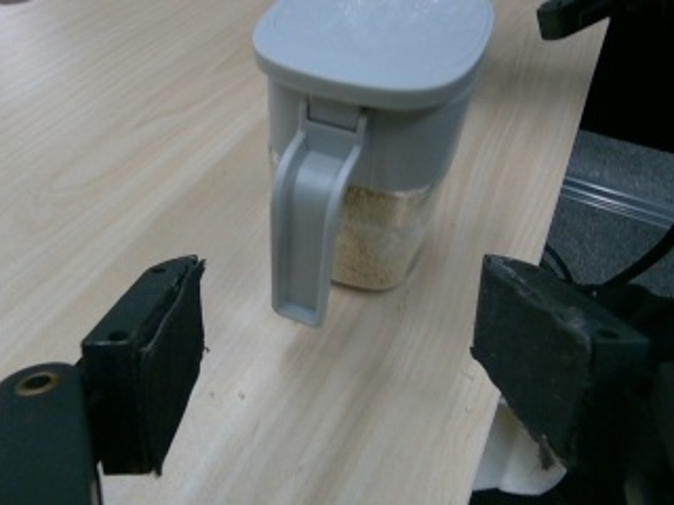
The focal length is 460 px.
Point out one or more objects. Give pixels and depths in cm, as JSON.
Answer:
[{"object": "handle", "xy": [308, 226], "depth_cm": 15.0}, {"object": "container", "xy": [373, 127], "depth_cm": 14.6}]

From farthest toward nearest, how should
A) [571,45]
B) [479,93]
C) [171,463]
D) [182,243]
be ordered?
1. [571,45]
2. [479,93]
3. [182,243]
4. [171,463]

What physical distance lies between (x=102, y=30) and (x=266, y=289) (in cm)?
30.7

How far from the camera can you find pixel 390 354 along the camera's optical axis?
0.205m

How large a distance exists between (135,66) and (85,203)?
0.494ft

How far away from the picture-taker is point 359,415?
0.612ft

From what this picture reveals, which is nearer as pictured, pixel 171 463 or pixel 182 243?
pixel 171 463

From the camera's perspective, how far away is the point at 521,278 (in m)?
0.090

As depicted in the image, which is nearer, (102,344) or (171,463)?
(102,344)

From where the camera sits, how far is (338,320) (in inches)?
8.38

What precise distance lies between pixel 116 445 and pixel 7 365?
0.520 ft

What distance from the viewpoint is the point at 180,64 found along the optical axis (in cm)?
34.5

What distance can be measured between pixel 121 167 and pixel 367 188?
173 mm

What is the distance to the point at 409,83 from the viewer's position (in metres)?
0.135

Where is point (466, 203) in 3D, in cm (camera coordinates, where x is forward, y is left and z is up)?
(27.0, -7.4, 2.9)

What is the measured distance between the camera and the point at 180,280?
86 mm

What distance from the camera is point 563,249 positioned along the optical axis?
1.125 m

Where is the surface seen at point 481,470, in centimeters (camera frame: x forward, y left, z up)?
(18.4, -5.6, -8.6)
